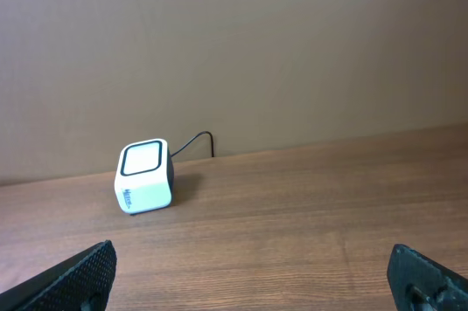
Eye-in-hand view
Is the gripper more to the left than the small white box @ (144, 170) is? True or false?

false

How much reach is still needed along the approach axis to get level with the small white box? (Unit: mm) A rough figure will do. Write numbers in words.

three hundred fifty-seven millimetres

